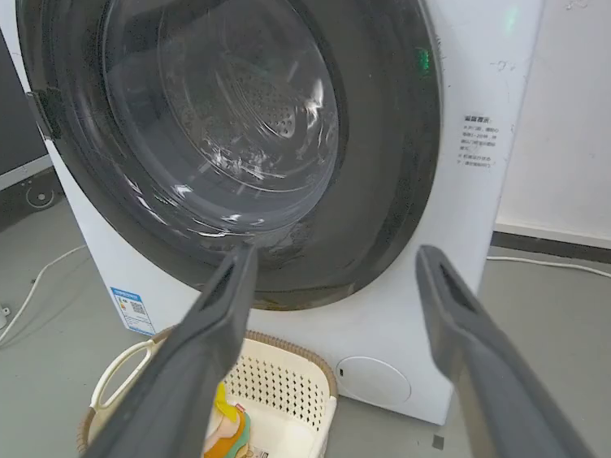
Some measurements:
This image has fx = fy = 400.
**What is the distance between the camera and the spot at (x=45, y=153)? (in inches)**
About 48.8 in

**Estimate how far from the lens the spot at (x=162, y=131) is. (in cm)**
About 55.5 cm

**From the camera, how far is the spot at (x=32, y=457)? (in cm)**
About 62.1 cm

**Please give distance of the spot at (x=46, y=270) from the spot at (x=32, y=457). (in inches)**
About 21.4 in

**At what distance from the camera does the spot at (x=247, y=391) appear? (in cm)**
About 65.3 cm

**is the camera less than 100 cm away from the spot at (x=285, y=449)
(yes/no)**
Yes

